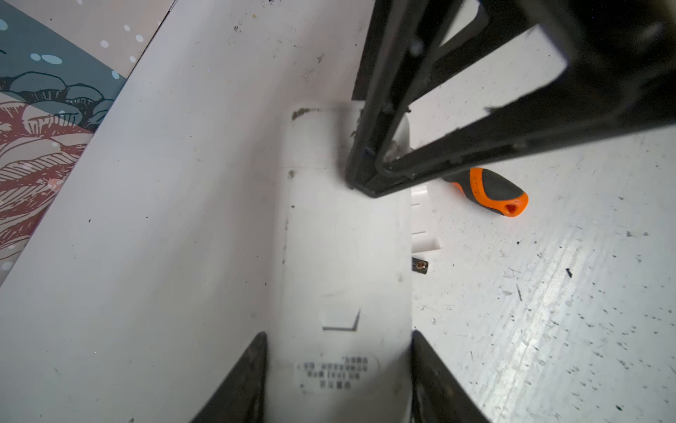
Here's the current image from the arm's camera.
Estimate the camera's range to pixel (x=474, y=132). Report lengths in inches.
about 2.4 inches

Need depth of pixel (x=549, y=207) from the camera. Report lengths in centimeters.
about 18.8 centimeters

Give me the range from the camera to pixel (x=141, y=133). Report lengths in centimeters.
about 29.7 centimeters

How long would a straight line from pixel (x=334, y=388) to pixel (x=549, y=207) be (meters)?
about 0.209 meters

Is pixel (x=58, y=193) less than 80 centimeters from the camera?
yes

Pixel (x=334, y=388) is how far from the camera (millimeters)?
about 79 millimeters

